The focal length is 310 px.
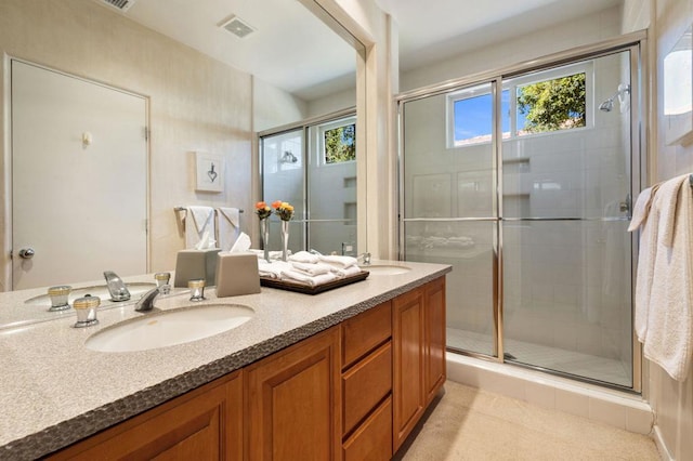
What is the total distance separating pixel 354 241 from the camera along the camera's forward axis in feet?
7.62

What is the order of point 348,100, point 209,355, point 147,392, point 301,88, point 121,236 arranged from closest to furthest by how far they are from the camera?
1. point 147,392
2. point 209,355
3. point 121,236
4. point 301,88
5. point 348,100

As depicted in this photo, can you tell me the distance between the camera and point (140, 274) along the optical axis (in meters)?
1.09

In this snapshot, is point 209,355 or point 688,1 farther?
point 688,1

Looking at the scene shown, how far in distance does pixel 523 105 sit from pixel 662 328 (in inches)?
73.8

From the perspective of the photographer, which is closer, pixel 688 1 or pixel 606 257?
pixel 688 1

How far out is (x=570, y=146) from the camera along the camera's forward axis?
2381 millimetres

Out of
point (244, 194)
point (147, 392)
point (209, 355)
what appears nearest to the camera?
point (147, 392)

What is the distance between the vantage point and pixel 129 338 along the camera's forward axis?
87 cm

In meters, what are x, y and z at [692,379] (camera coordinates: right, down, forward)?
(1.25, 0.54, 1.13)

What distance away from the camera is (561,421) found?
1.76 metres

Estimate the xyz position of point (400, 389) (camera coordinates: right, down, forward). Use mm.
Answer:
(235, 695, 1375)

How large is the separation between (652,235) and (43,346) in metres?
2.05

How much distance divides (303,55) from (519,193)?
6.28 feet

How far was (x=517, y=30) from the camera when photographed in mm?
2559

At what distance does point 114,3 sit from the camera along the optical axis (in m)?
0.98

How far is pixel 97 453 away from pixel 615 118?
2982 millimetres

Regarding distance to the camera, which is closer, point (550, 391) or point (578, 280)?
point (550, 391)

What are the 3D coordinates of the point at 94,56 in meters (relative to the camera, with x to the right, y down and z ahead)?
(-0.76, -0.53, 0.95)

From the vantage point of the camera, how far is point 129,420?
50 cm

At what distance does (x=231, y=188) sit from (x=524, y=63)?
6.77 feet

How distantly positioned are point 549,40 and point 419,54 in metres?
1.04

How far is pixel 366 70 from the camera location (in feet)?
7.72
